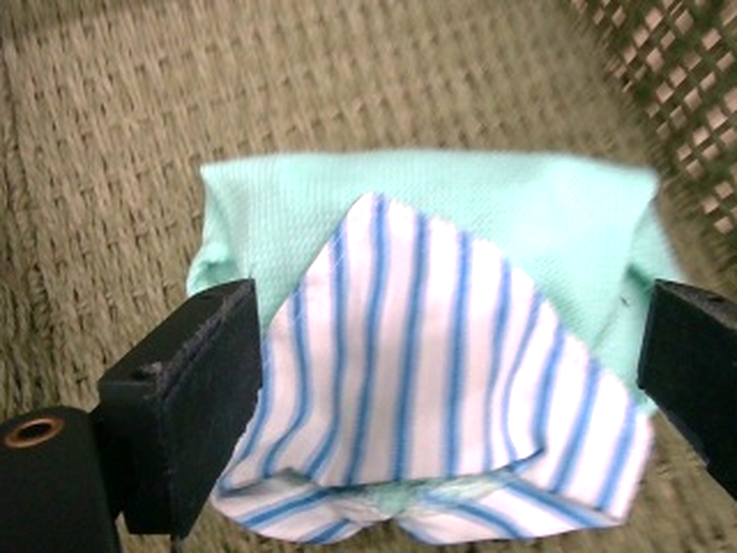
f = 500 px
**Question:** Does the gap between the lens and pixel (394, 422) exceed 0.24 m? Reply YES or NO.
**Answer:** NO

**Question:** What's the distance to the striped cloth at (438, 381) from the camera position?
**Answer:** About 0.148 m from the camera.

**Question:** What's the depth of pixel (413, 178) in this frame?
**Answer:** 0.171 m.

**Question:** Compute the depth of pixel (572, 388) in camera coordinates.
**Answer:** Looks like 0.152 m.

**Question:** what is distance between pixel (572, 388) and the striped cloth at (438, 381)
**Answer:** That's roughly 0.043 m.

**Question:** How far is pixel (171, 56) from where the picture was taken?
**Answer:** The depth is 0.228 m.

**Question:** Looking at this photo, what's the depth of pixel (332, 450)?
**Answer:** Estimated at 0.145 m.

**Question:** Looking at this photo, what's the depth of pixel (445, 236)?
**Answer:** Roughly 0.154 m from the viewpoint.

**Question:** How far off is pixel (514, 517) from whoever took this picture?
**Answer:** 0.144 m or so.

